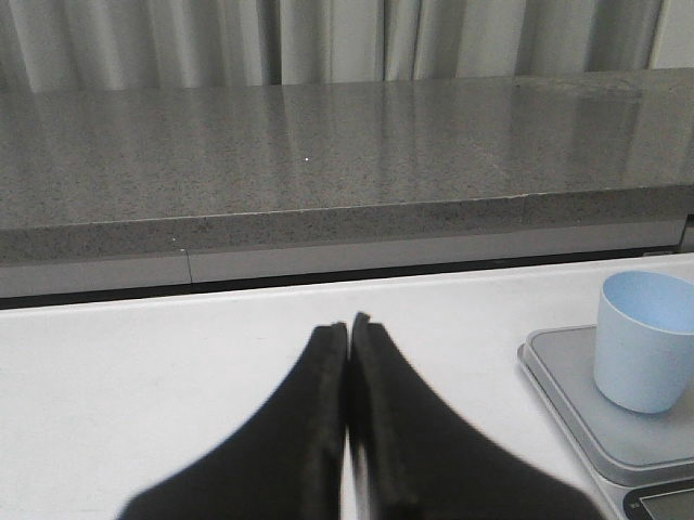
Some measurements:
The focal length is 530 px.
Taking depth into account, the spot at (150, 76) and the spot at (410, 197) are 0.742 m apart.
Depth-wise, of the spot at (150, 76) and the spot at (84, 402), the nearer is the spot at (84, 402).
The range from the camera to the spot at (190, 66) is 1.055 m.
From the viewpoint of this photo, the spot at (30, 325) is 0.548 m away.
